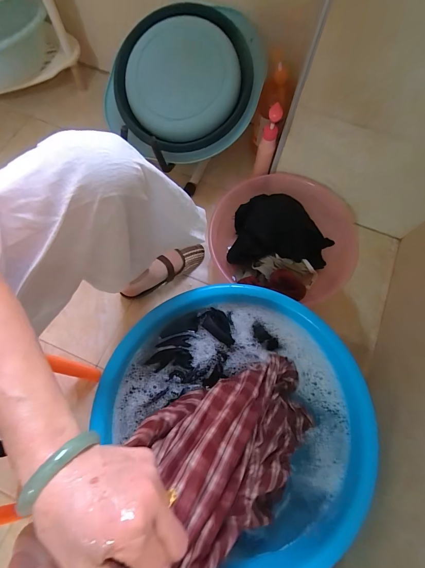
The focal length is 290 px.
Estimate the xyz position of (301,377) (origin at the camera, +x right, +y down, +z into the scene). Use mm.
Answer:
(178, 186, 575)

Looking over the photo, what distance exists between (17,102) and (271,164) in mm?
857

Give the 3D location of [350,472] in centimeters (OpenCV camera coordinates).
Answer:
(24.8, 34.0, 51.7)

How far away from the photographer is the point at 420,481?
442mm

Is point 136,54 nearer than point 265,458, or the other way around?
point 265,458

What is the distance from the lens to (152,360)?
565 mm

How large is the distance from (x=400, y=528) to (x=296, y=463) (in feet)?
0.543

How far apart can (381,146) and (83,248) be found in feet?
2.058

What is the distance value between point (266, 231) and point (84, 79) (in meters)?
0.791

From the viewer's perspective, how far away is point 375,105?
0.559m

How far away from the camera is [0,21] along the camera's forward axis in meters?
0.831

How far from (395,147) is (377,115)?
0.075 m

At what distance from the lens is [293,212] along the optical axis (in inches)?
30.10

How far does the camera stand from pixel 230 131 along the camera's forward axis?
687 mm

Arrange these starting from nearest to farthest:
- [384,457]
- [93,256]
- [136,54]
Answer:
[93,256] → [384,457] → [136,54]

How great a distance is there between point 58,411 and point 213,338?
37.5cm

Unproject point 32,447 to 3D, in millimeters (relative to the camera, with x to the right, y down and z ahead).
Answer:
(-132, 120, 210)

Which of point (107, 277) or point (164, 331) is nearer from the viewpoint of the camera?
point (107, 277)

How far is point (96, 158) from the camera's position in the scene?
29.2cm

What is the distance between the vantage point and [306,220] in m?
0.765

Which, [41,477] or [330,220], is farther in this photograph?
[330,220]

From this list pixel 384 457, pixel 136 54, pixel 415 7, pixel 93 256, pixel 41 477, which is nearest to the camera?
pixel 41 477

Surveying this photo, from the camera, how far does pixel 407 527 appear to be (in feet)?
1.398
